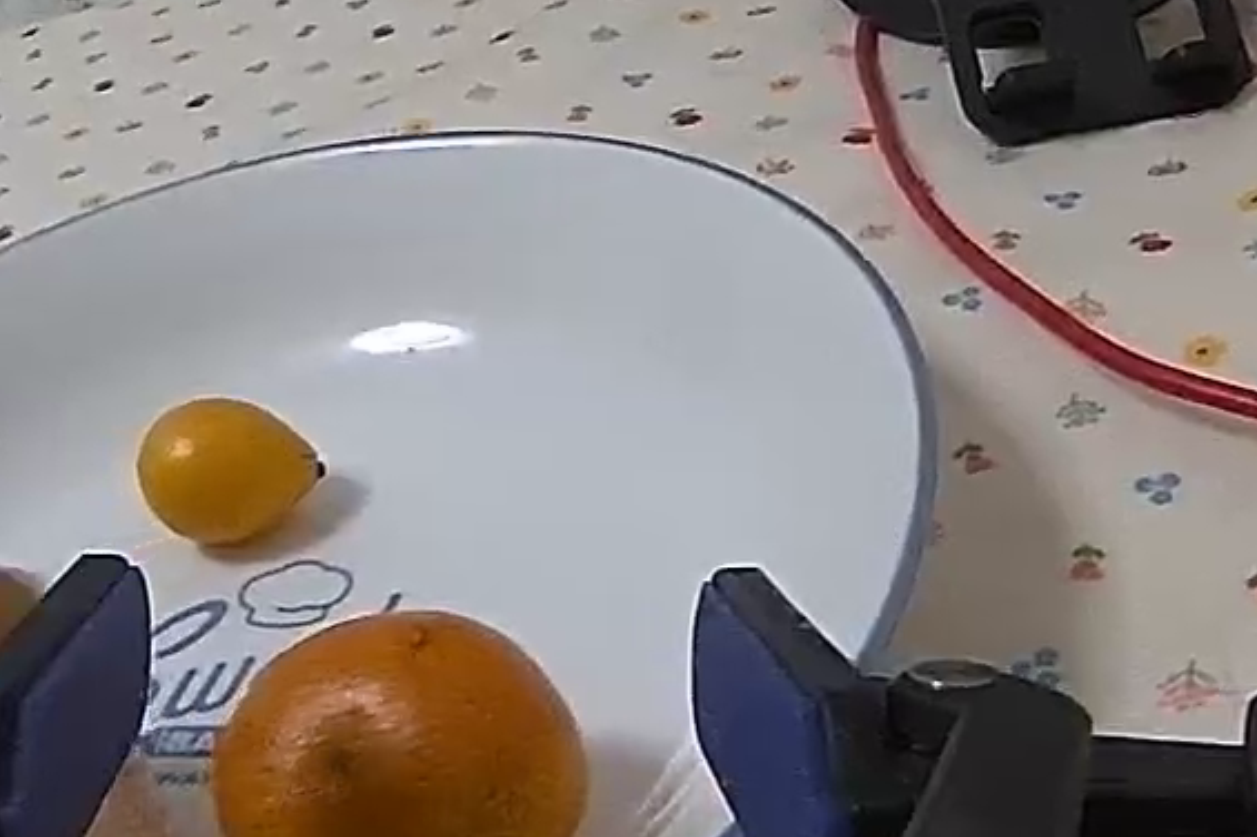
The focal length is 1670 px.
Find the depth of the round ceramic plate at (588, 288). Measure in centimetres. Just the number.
28.0
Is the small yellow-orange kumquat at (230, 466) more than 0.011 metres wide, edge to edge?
yes
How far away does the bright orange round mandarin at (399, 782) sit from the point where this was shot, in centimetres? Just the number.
17.4
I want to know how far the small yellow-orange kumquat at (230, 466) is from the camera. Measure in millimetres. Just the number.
265
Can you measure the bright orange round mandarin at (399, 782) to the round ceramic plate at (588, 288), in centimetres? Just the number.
12.0
